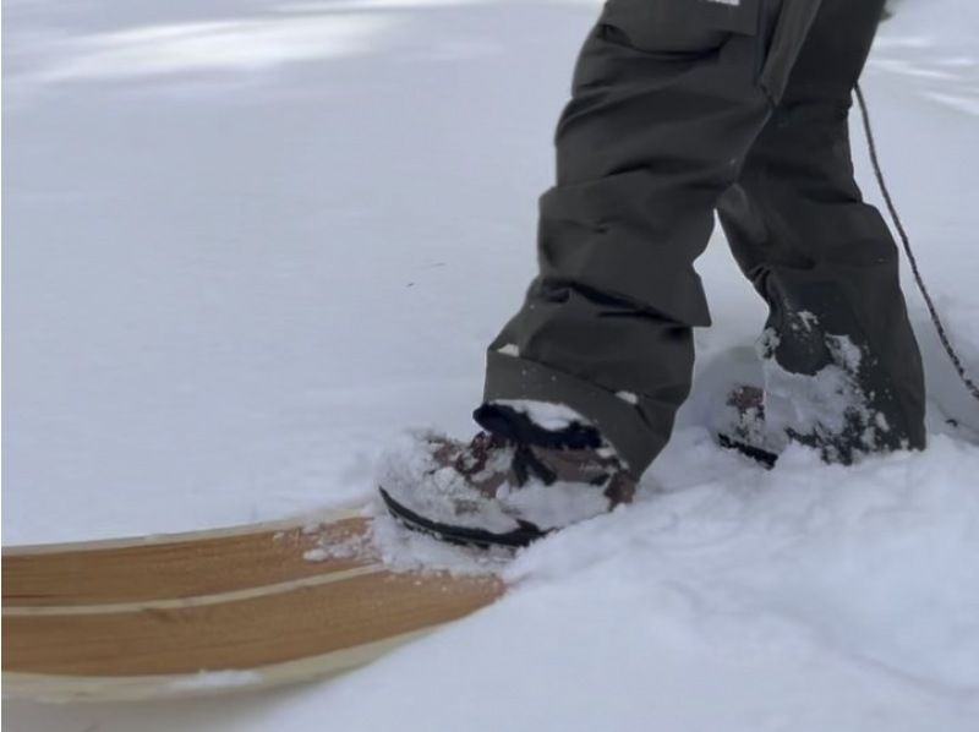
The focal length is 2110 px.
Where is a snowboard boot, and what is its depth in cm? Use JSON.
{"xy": [506, 478], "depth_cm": 246.2}
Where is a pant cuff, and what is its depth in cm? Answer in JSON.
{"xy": [579, 400], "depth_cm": 240.4}
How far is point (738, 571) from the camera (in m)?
2.33
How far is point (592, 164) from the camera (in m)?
2.42
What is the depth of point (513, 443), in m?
2.47
